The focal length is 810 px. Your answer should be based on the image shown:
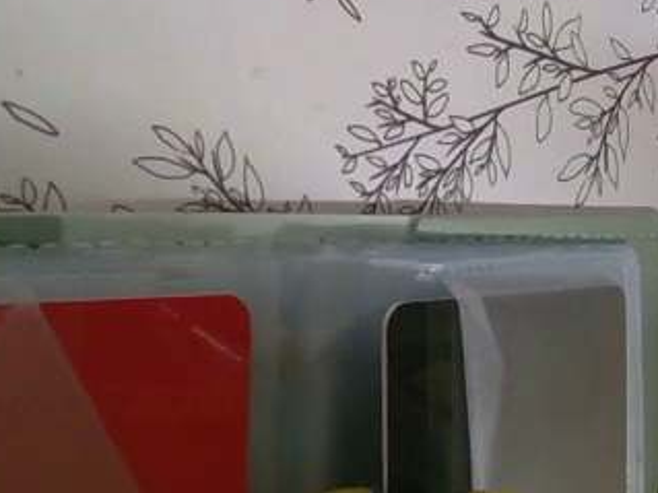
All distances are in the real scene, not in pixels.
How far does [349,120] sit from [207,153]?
20mm

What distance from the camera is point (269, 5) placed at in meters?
0.10

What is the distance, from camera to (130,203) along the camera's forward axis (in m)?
0.09

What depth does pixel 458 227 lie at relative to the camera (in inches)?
4.46

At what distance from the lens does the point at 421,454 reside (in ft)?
0.30

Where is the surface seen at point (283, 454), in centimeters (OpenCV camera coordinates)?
(-0.5, 2.4, 9.5)

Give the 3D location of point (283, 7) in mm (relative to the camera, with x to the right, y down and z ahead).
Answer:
(-5, -29, 99)

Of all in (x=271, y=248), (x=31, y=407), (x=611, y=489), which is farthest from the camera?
(x=611, y=489)

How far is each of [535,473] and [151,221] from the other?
2.51 inches

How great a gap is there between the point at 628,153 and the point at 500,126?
29 mm

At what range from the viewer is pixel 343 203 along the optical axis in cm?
10.4

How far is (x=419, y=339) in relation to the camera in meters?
0.09

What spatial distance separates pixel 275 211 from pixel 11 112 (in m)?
0.03

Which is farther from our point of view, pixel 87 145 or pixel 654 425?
pixel 654 425

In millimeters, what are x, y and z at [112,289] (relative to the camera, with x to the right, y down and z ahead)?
(-20, 4, 79)

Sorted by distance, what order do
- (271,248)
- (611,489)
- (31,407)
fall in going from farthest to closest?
1. (611,489)
2. (271,248)
3. (31,407)

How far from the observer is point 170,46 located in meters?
0.09

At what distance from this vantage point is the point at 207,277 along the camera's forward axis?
8.9cm

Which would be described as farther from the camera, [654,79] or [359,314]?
[654,79]

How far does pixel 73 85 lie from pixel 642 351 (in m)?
0.09

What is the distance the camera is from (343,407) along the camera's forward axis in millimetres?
99

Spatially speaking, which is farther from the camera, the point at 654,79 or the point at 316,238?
the point at 654,79
